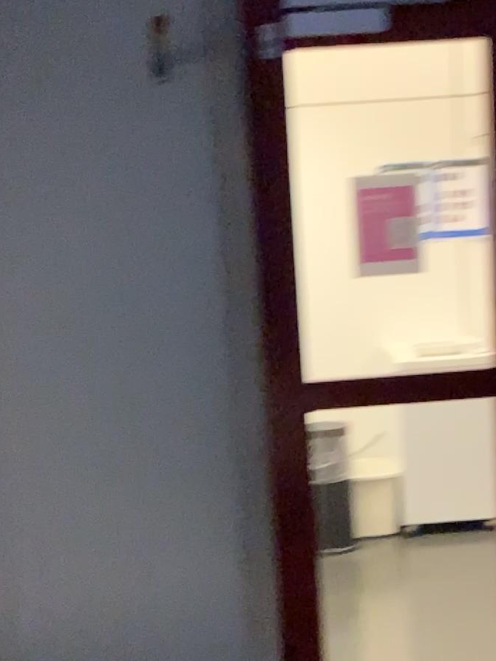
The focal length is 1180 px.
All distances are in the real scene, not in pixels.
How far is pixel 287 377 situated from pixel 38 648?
105 centimetres

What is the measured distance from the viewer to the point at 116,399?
328 cm

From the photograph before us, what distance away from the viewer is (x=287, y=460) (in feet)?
11.1

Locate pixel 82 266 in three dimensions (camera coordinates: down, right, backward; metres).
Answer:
(-0.18, -0.45, -3.25)

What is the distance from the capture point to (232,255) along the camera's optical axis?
3272 mm

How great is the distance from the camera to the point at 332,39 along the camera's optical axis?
3.30 meters

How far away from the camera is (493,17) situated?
132 inches

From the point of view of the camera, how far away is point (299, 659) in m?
3.46

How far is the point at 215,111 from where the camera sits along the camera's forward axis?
127 inches

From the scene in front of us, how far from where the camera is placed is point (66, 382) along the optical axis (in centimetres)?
327

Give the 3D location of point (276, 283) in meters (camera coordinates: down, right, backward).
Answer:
(-0.13, 0.08, -3.35)

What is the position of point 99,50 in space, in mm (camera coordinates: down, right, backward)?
(-757, -402, -3203)

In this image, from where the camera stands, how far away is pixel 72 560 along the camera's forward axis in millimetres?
3317
